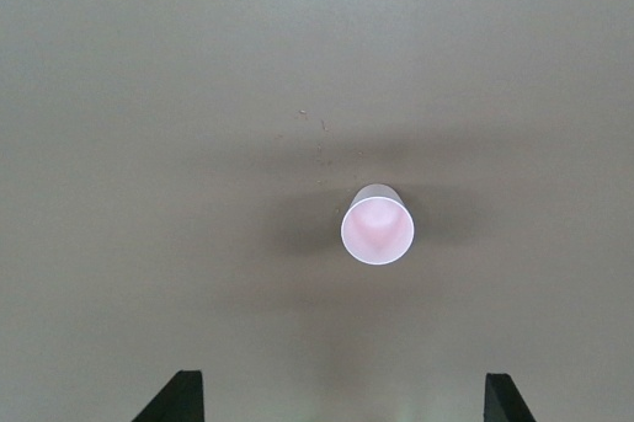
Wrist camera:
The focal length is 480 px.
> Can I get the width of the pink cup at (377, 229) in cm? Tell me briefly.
Close to 7.8 cm.
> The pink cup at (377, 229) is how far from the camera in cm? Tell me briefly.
It's 54.6 cm away.
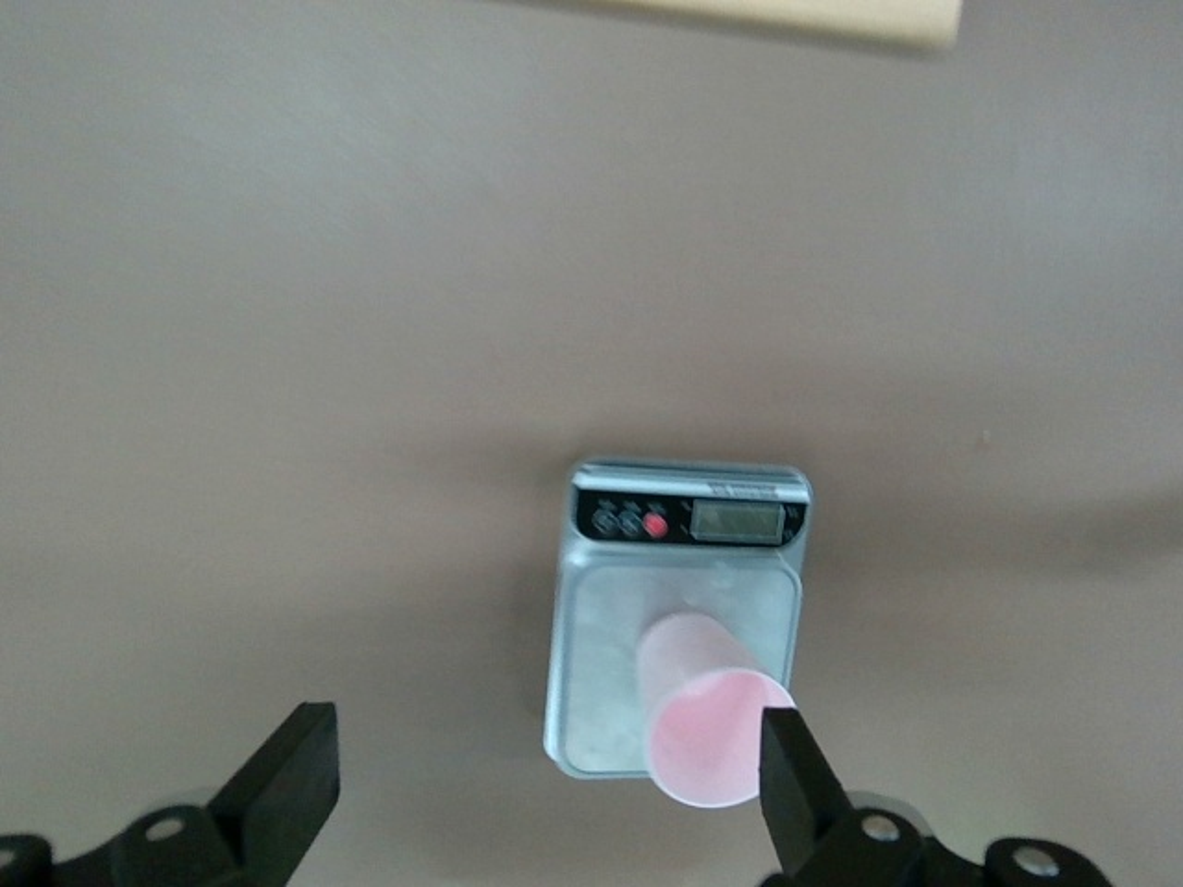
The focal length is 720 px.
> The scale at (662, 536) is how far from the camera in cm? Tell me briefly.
It's 40.3 cm away.
